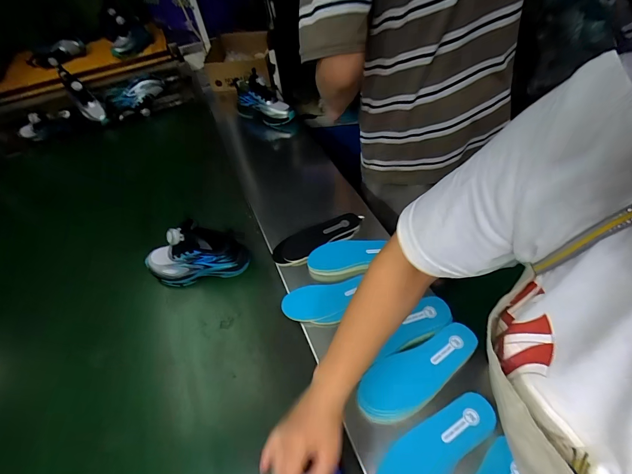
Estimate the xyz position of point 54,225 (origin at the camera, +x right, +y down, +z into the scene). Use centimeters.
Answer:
(-93.5, -3.9, 118.9)

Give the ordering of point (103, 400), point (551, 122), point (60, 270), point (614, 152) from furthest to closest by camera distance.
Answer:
point (60, 270), point (103, 400), point (551, 122), point (614, 152)

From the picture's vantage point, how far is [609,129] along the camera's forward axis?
163 mm

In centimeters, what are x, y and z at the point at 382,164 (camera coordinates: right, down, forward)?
(16.9, -18.4, 84.5)

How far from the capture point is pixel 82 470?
0.484 m

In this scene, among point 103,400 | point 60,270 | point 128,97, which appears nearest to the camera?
point 103,400

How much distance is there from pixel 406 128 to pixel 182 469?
0.750m

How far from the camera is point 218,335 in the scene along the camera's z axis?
60.6 centimetres

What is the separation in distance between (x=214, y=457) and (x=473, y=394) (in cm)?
38.6

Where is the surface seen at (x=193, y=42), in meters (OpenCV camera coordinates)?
(-0.433, -0.688, 1.174)

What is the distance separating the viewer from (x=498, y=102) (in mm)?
712

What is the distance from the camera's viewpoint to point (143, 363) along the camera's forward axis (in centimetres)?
57.5

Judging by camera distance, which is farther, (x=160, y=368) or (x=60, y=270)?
(x=60, y=270)

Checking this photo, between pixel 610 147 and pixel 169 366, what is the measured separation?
25.06 inches

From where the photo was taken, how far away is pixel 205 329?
61.1cm

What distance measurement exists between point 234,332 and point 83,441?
0.877 ft

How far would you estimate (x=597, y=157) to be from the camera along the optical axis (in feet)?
0.551

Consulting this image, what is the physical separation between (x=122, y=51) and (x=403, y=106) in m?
1.076

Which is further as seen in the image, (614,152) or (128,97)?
(128,97)

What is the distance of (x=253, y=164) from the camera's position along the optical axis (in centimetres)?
133.1

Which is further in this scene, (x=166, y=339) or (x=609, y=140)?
(x=166, y=339)

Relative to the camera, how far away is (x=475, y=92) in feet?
2.274

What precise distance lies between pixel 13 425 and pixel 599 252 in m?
0.749
